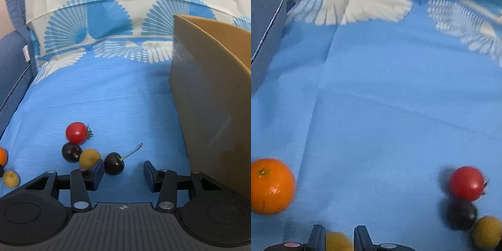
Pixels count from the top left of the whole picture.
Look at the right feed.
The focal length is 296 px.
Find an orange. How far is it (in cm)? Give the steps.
Location: (267, 186)
Edge pixels: (267, 158), (267, 215)
Size in pixels = 215 - 158 = 57 px
True size: about 3.9 cm
Distance from the camera = focal length * true size / size in pixels = 296 * 3.9 / 57 = 20.3 cm
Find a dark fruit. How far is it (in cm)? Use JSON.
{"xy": [460, 214], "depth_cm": 22.3}
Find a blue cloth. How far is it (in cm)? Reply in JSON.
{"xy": [389, 118], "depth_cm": 27.5}
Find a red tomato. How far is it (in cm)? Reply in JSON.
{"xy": [467, 182], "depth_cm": 23.2}
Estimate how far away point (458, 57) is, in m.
0.35
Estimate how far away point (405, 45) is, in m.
0.33
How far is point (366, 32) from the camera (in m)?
0.33
